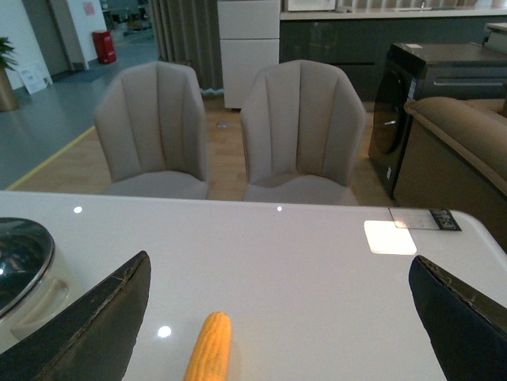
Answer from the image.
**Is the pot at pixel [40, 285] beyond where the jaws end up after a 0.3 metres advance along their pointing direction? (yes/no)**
no

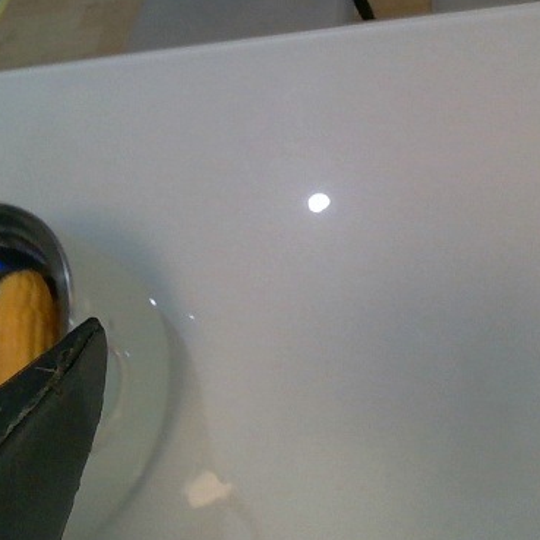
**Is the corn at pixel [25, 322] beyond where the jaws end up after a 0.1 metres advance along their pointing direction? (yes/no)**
yes

